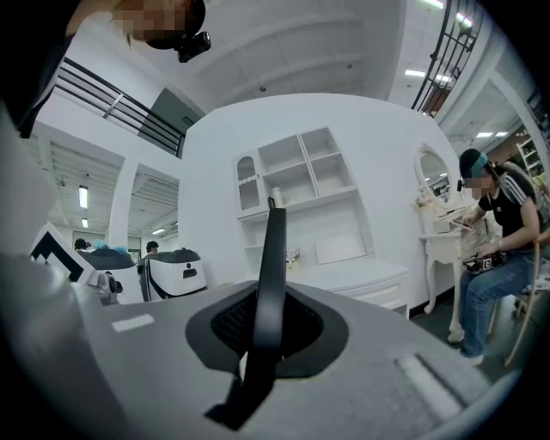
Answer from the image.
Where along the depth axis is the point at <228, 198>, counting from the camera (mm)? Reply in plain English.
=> The estimated depth of the point at <228, 198> from the camera is 1469 mm.
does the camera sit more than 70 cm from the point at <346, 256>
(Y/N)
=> Y
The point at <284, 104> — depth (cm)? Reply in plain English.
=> The estimated depth of the point at <284, 104> from the camera is 144.6 cm.
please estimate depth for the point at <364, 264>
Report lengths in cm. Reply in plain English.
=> Looking through the camera, the point at <364, 264> is about 67.7 cm away.
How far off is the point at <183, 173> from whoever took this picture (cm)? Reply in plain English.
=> From the viewpoint of this photo, the point at <183, 173> is 198.4 cm away.
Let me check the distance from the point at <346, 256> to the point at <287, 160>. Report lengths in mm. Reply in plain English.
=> A straight line from the point at <346, 256> to the point at <287, 160> would be 1058 mm long.
